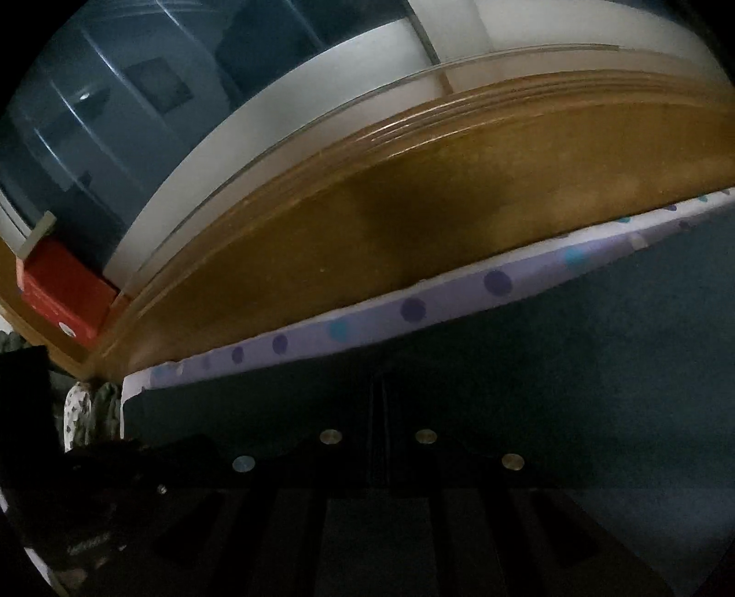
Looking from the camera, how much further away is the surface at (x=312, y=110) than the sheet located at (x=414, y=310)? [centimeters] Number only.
3
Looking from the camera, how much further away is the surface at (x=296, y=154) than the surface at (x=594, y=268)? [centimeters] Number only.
9
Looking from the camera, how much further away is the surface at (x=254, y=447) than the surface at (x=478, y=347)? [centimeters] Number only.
3
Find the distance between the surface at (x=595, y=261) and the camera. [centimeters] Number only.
10
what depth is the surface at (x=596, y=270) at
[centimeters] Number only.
10
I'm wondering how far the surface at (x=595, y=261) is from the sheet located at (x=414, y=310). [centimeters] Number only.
10
